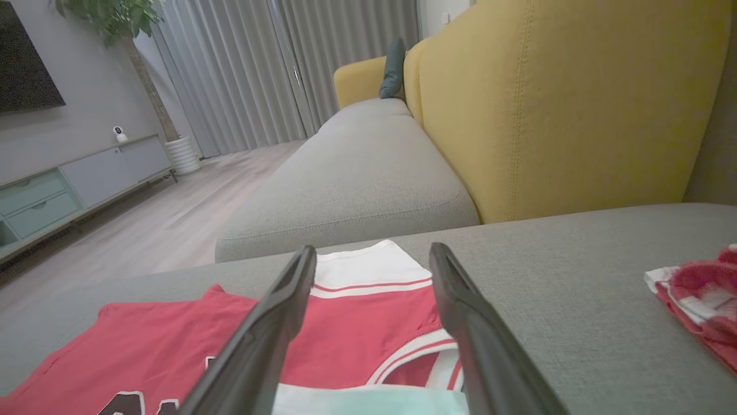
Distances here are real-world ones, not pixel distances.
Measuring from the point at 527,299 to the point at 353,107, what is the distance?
2217 millimetres

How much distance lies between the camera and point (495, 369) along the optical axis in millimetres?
64

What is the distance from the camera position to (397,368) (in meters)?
0.19

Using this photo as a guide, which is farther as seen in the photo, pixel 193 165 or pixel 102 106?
pixel 193 165

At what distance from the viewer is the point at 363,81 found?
250.2 cm

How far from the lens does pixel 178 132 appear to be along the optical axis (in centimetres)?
315.2

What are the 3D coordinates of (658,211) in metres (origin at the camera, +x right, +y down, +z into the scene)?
(0.354, -0.023, 0.334)

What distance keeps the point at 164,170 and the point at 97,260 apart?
60.42 inches

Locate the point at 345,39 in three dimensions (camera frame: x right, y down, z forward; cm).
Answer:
(-26.0, -214.6, 315.7)

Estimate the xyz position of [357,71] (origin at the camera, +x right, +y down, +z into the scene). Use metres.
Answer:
(-0.103, -1.402, 2.496)

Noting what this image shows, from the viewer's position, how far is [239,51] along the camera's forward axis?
125.68 inches

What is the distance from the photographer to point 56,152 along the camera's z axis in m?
2.01

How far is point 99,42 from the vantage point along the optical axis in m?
2.46

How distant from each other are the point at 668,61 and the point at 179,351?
0.64m

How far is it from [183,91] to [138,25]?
3.051ft

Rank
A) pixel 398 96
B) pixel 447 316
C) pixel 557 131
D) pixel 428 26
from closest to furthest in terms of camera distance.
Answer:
pixel 447 316
pixel 557 131
pixel 398 96
pixel 428 26

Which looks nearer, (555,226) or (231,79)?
(555,226)

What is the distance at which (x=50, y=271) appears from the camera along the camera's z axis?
1544 millimetres

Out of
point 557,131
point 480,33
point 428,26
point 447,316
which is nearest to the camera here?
point 447,316

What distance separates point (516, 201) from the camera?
1.536 feet

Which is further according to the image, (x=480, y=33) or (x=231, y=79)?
(x=231, y=79)

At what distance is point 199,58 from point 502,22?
3.92 meters

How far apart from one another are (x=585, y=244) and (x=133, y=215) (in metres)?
2.80
